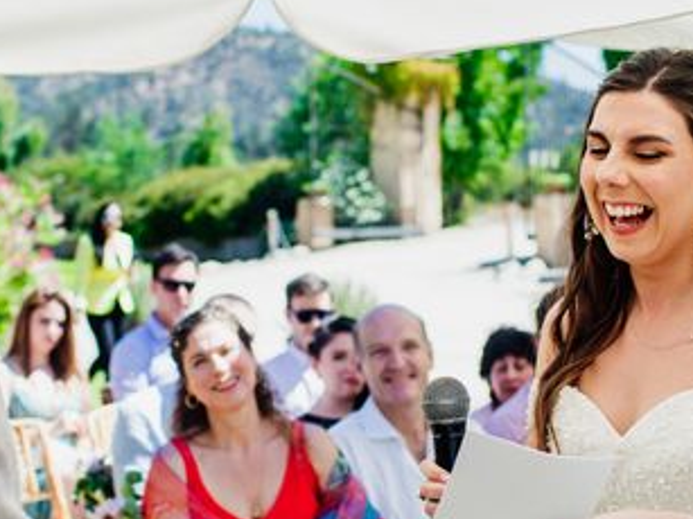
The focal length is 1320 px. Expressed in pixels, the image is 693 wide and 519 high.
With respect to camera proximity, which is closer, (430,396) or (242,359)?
(430,396)

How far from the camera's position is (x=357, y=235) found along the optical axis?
35.0 meters

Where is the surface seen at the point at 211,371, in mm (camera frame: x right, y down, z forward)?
(-422, 348, 4078)

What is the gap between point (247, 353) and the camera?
4162 mm

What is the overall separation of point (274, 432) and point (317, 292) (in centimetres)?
286

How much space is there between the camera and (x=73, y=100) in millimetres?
60453

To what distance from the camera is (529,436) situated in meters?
2.62

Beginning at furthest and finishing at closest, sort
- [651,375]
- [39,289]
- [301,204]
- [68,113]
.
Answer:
[68,113], [301,204], [39,289], [651,375]

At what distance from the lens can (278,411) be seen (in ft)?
13.8

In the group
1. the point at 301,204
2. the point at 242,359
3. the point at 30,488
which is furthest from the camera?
the point at 301,204

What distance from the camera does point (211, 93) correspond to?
6382 cm

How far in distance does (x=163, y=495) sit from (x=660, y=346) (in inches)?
77.4

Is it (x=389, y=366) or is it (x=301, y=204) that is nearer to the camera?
(x=389, y=366)

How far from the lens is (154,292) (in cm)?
733

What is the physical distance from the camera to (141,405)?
5.57 m

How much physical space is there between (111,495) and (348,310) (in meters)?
6.03

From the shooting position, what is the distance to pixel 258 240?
119 ft

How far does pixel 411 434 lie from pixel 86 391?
3120mm

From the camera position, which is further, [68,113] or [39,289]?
[68,113]

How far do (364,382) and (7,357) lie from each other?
287 cm

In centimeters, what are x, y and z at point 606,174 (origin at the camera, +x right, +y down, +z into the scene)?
(46, -15, 235)

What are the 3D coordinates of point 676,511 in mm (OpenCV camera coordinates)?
(576, 440, 2295)

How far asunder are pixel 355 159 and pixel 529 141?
5735 millimetres
